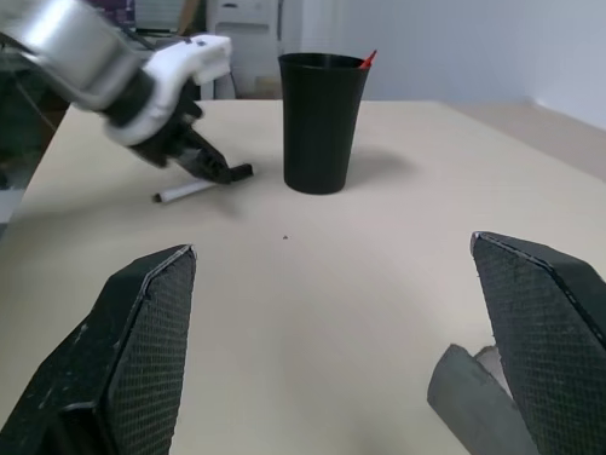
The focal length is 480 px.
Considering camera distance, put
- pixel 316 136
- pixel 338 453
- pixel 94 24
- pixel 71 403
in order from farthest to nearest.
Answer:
1. pixel 316 136
2. pixel 94 24
3. pixel 338 453
4. pixel 71 403

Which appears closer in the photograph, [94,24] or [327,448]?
[327,448]

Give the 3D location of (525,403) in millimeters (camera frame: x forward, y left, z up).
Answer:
(82, -38, -30)

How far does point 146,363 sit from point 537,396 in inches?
2.44

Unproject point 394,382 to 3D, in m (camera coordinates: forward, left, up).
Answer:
(0.244, -0.047, -0.079)

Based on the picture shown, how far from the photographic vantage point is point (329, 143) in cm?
42.1

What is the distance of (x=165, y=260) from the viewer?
0.085 meters

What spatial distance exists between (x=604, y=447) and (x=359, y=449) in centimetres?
16.1

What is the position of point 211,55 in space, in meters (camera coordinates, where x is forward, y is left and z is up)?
(0.369, 0.071, 0.134)

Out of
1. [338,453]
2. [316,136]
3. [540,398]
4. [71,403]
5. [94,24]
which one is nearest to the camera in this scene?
[71,403]

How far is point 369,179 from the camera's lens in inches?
19.10

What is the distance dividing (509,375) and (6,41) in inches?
12.61

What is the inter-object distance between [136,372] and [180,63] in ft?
1.065

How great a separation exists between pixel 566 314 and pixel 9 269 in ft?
1.108

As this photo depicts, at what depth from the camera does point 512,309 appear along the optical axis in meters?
0.087

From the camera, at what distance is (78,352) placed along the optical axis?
6.2 centimetres

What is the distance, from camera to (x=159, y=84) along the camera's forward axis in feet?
1.119

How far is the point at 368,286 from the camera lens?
1.043ft

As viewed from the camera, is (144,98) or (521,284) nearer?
(521,284)

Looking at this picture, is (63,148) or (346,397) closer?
(346,397)

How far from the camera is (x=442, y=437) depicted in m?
0.216

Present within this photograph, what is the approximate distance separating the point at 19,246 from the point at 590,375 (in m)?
0.365

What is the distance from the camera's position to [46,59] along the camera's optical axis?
0.936 ft
